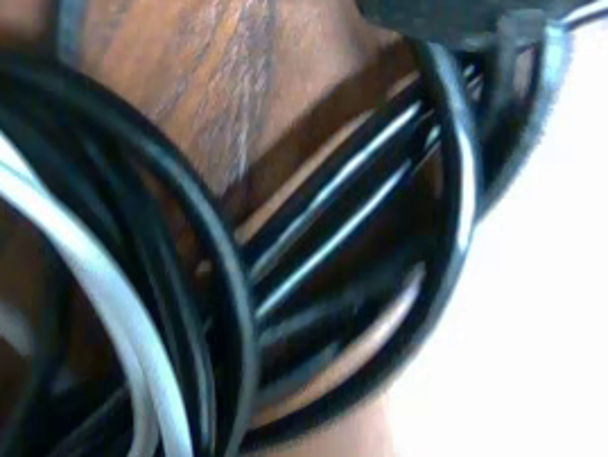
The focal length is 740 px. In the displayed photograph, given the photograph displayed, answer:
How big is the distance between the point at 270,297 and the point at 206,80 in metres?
0.033

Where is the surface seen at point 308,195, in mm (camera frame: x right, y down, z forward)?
(0, -5, 104)

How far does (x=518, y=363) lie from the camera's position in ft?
0.389

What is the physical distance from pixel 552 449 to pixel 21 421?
0.083 m

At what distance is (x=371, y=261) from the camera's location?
4.33 inches

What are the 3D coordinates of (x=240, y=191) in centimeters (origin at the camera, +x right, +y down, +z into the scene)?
(-1.0, -0.6, 11.0)

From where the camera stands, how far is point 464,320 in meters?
0.116

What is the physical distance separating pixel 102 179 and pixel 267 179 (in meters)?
0.025

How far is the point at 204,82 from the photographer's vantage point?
0.107 meters

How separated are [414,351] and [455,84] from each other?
37 mm

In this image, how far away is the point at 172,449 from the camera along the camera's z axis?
97 millimetres

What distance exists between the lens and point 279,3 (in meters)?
0.107

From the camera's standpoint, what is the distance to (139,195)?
0.328 feet

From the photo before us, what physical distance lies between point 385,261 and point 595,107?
36mm

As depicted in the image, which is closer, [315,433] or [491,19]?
[491,19]

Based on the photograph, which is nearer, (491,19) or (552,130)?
(491,19)

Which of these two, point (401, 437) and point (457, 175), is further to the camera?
point (401, 437)

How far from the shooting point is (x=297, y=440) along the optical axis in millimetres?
113

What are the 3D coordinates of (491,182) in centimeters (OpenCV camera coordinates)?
(2.5, -0.6, 10.6)

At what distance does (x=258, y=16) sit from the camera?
0.107m
